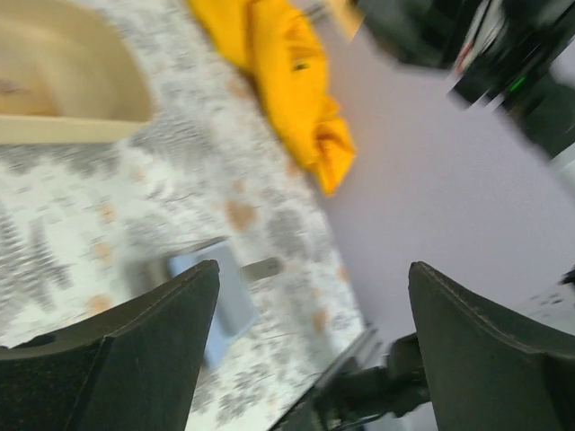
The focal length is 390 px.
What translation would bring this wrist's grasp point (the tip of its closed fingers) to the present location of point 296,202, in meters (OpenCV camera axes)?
(0.007, -0.044, 0.559)

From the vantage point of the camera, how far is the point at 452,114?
0.793 metres

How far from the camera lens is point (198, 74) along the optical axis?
558mm

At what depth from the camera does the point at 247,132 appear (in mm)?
634

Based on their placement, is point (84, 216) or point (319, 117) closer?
point (84, 216)

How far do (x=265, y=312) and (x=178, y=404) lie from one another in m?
0.361

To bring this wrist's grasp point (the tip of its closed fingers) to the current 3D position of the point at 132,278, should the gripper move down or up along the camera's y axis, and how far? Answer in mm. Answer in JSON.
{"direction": "down", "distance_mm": 29}

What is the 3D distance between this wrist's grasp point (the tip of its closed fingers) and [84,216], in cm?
21.7

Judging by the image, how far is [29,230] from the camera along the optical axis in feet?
0.836

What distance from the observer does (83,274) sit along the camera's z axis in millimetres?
275

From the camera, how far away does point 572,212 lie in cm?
69.4

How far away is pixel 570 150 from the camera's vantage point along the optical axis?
323 mm

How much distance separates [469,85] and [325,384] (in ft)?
1.330

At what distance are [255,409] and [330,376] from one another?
0.188m

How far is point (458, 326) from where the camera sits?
9.3cm

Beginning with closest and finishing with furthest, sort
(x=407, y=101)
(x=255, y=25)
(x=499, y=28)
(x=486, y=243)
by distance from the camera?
(x=499, y=28)
(x=255, y=25)
(x=486, y=243)
(x=407, y=101)

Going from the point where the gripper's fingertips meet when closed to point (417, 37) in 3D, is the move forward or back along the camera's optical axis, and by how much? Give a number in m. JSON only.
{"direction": "forward", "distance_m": 0.103}

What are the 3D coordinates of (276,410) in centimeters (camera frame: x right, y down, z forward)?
(-1.1, 20.6, 40.4)

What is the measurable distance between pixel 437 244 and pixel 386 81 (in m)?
0.382

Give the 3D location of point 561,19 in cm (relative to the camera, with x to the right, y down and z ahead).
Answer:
(22.1, -15.9, 29.3)

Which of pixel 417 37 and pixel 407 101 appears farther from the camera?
pixel 407 101

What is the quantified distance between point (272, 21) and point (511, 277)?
0.674 m

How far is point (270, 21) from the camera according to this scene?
68.9cm

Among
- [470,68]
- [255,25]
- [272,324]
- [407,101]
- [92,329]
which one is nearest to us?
[92,329]

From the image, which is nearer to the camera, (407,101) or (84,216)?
(84,216)

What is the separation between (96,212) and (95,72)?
0.134 meters

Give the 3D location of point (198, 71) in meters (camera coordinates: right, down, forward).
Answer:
(-0.125, -0.205, 0.561)
